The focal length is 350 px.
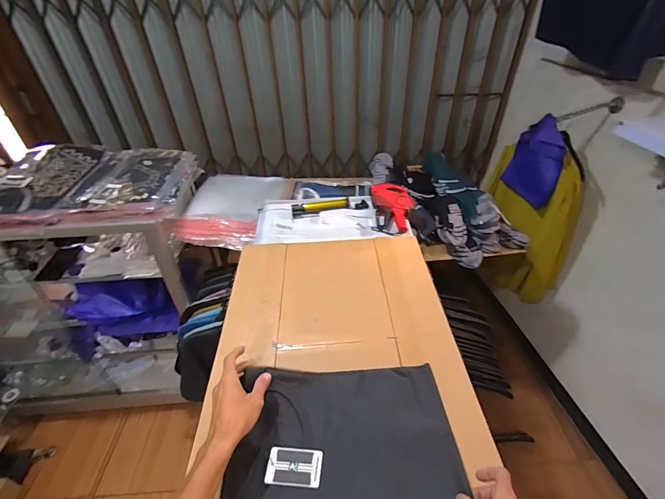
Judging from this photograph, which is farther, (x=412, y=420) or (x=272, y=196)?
(x=272, y=196)

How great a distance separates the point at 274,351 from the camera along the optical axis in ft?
2.420

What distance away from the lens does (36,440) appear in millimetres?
1604

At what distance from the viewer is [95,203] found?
1019mm

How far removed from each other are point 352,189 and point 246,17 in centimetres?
114.2

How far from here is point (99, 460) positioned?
149.7 cm

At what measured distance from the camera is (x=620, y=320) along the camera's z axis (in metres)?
1.366

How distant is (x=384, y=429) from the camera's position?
23.34 inches

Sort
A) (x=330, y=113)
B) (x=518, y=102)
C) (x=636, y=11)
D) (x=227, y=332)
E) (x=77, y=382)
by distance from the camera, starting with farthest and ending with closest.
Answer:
(x=330, y=113)
(x=518, y=102)
(x=77, y=382)
(x=636, y=11)
(x=227, y=332)

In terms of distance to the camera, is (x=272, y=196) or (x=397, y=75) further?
(x=397, y=75)

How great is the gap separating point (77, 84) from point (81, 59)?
15.0 centimetres

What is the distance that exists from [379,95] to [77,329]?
1.887m

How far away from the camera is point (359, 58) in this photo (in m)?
1.924

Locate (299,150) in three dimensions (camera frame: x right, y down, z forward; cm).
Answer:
(-20.0, -62.6, 221.3)

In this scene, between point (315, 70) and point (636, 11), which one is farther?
point (315, 70)

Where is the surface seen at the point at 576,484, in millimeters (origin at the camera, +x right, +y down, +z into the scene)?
(966, 926, 1319)

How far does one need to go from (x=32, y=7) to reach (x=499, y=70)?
244.7cm

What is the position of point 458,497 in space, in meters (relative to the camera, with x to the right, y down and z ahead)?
(0.178, 0.350, 0.480)

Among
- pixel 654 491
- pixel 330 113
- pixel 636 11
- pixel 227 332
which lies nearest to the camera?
pixel 227 332

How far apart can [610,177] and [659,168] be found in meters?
0.171

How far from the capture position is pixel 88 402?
1.633 meters

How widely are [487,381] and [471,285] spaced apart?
0.899 metres

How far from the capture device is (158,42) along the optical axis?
1902mm
